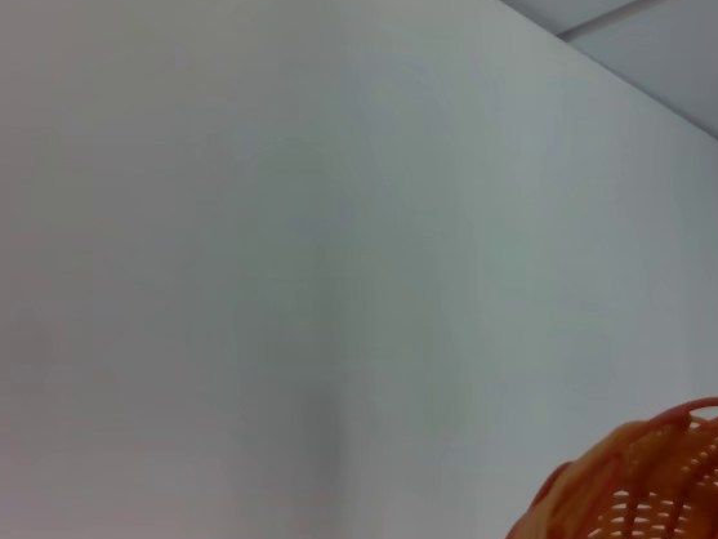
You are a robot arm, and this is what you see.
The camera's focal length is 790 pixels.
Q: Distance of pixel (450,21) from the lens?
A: around 43.0 centimeters
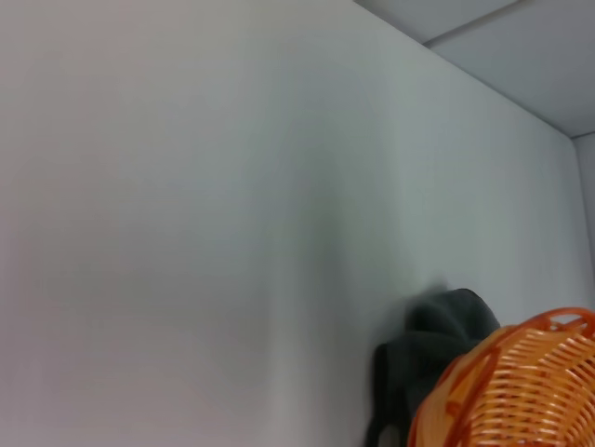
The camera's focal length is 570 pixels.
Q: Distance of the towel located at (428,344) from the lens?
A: around 40.6 centimeters
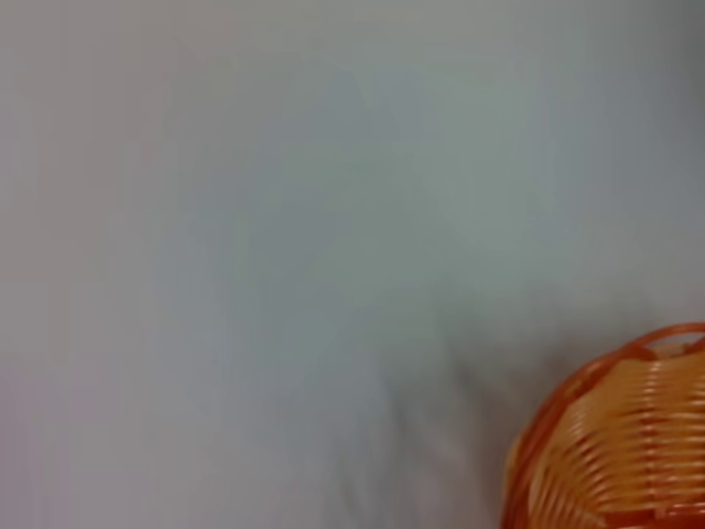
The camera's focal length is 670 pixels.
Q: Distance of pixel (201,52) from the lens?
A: around 21.6 centimeters
